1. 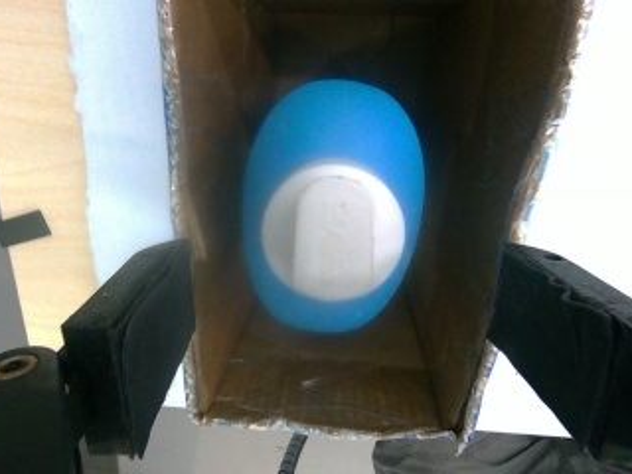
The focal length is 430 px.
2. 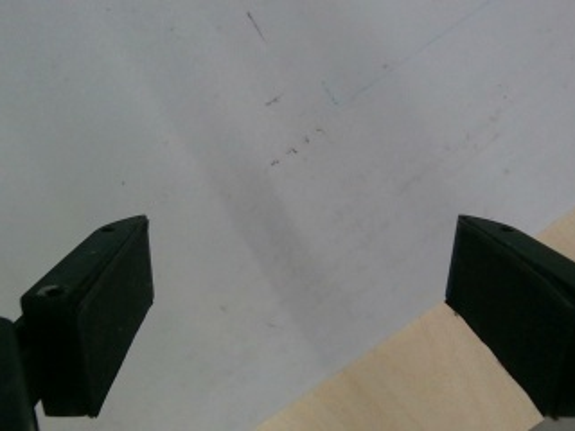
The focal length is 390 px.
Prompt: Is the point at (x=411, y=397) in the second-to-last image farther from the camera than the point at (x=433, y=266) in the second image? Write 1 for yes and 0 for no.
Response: 0

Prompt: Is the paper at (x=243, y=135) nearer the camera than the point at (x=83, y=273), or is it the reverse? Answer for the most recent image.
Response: point at (x=83, y=273)

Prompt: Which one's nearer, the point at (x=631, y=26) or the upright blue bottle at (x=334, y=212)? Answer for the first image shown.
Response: upright blue bottle at (x=334, y=212)

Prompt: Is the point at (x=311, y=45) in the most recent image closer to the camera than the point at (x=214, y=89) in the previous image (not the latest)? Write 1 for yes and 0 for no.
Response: 0

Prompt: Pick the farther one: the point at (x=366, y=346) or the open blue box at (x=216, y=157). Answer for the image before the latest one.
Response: point at (x=366, y=346)

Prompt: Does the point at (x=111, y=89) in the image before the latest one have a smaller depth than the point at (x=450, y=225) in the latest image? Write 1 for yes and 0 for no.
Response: 0

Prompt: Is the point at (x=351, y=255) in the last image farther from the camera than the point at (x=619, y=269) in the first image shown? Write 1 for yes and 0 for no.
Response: 0

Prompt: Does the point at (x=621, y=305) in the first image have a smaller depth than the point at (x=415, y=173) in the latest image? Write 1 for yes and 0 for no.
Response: 1

